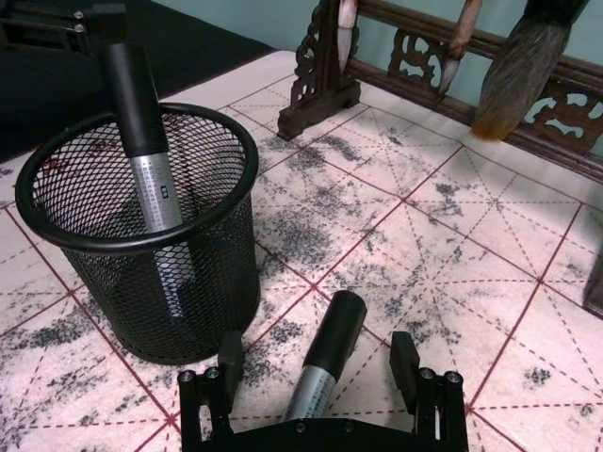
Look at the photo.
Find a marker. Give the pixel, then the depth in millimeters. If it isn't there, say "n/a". <325, 350>, 178 millimetres
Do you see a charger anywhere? No
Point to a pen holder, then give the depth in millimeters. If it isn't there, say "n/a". <180, 301>, 150 millimetres
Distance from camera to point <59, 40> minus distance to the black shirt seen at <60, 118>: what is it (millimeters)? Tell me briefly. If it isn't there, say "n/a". n/a
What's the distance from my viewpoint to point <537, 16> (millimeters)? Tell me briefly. 181 millimetres.
